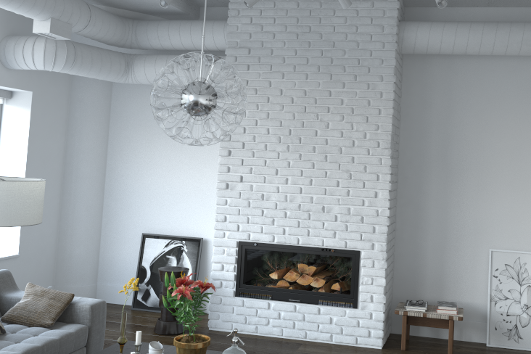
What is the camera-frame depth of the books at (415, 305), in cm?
588.7
